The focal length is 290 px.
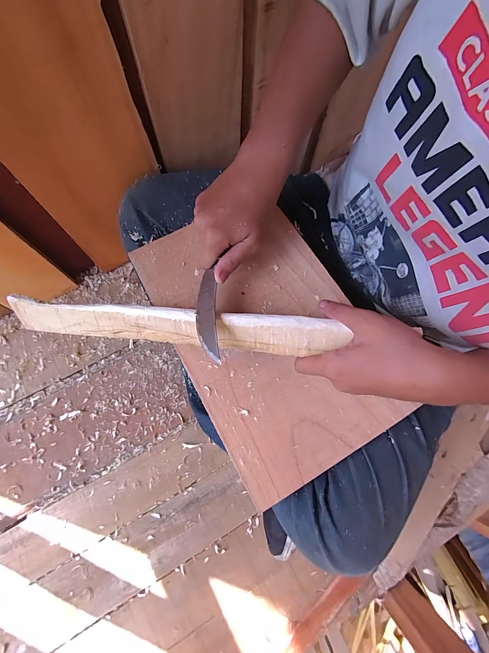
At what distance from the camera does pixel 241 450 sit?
0.301 meters

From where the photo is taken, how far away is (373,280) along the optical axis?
0.364 m

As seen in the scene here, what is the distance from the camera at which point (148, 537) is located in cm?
47.0

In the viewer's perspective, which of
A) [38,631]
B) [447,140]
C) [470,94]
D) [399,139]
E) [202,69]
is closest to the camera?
[470,94]

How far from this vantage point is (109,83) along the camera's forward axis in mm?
310

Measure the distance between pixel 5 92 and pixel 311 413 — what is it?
43.2 cm

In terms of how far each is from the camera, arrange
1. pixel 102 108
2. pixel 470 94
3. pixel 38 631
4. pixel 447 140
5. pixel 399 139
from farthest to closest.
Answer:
pixel 38 631 > pixel 102 108 > pixel 399 139 > pixel 447 140 > pixel 470 94

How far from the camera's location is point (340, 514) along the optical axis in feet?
0.953

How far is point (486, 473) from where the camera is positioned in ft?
1.625

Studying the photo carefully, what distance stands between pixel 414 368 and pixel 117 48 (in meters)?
0.412

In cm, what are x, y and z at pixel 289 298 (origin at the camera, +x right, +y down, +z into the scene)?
(5.4, -3.4, 35.3)

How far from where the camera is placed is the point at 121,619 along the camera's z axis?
1.450ft

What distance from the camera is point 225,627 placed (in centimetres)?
44.1

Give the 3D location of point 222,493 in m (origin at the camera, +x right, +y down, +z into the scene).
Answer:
(-0.037, 0.280, 0.494)

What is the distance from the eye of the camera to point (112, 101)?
0.326 m

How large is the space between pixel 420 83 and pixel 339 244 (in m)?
0.192

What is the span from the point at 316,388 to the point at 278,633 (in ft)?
1.327

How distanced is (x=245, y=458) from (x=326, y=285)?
0.710 ft

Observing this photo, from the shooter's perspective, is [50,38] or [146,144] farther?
[146,144]

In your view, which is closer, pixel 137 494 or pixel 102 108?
pixel 102 108

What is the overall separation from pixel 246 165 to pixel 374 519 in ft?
1.226

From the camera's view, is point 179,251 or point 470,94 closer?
point 470,94

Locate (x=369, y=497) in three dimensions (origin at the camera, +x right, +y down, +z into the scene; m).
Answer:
(0.126, 0.173, 0.298)
